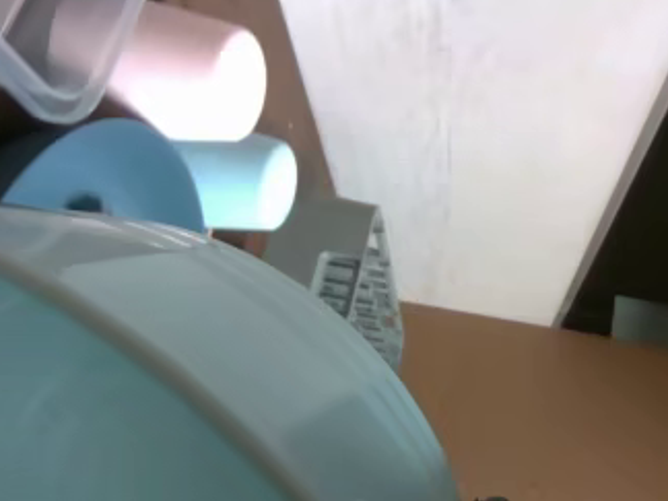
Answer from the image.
(1) Does the gap between the lens and the surface at (124, 112) exceed 70cm? Reply YES or NO.
Solution: NO
(2) Does the gap between the lens and the surface at (130, 79) exceed 16cm? Reply YES or NO.
Solution: YES
(3) Does the gap between the lens and the surface at (281, 168) exceed 24cm? Reply YES or NO.
Solution: YES
(4) Does the gap between the lens and the surface at (541, 126) exceed 100cm? Reply YES or NO.
Solution: NO
(5) Does the gap between the lens and the surface at (600, 112) exceed 100cm? Reply YES or NO.
Solution: NO
(6) Does the gap between the lens and the surface at (436, 106) exceed 53cm? Reply YES or NO.
Solution: YES
(7) So how far away from us is the surface at (351, 9) in this picture (cm)?
Solution: 61.0cm
(8) Distance between the surface at (541, 126) and the surface at (436, 106) please
In cm, please.
Solution: 11.3cm
